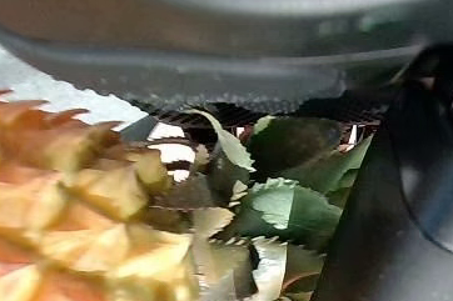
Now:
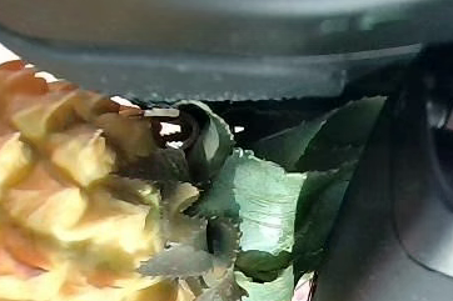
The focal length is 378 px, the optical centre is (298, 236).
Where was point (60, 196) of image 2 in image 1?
moved
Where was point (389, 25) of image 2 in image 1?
on the gripper
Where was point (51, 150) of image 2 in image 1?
moved
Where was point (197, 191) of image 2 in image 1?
moved
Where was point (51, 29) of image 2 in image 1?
on the gripper
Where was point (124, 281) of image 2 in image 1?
moved
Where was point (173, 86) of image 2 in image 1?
on the gripper
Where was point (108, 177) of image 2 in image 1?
moved
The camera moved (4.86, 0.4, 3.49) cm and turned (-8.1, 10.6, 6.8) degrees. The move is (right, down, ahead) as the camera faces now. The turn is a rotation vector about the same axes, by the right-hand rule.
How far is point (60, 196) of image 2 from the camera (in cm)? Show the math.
Match in image 1: it moved, so can't triangulate
Depth ≈ 8.1 cm
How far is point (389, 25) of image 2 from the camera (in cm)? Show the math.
Match in image 1: it moves with the camera, so can't triangulate
Depth ≈ 4.8 cm
